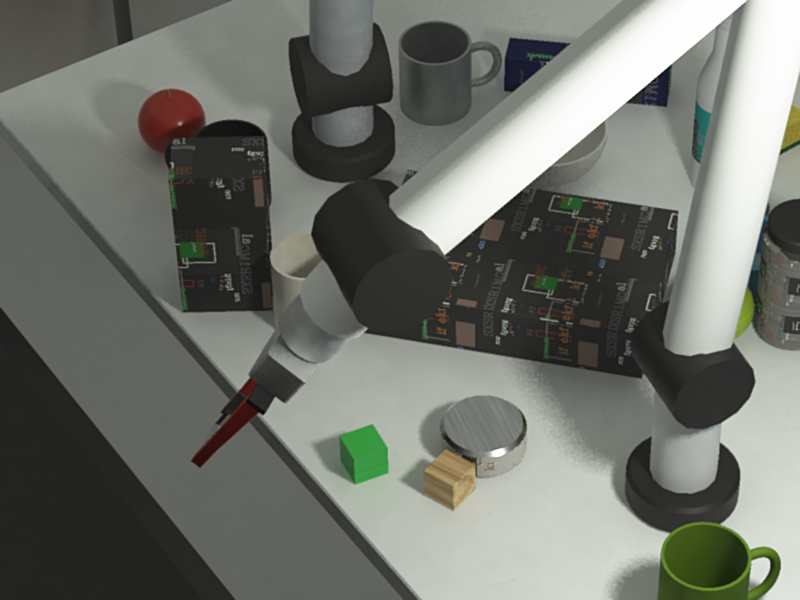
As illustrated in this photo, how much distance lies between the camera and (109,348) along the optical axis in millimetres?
3923

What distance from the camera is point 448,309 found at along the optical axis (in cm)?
255.9

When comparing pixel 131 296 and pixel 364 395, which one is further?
pixel 131 296

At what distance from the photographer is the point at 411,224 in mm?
1941

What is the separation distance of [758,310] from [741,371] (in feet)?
1.00

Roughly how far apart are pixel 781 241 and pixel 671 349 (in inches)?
10.40

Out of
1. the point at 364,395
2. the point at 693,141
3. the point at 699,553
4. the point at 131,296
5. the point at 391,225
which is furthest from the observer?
the point at 131,296

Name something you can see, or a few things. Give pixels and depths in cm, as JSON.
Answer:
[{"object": "box", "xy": [555, 281], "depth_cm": 257.4}, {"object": "block", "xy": [364, 454], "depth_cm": 243.8}]

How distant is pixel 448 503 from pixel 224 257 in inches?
14.42

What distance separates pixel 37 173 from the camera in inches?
111.87

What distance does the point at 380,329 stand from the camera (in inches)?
77.03

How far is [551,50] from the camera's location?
2.88 meters

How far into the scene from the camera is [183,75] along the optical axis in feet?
9.63

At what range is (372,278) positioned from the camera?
1.92 m

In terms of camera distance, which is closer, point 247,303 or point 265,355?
point 265,355

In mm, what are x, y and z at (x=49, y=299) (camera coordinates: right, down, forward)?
(-556, -1, 4008)

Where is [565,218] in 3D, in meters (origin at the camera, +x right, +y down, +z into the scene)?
(0.173, -0.085, 2.644)

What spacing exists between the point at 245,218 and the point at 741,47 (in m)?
0.66
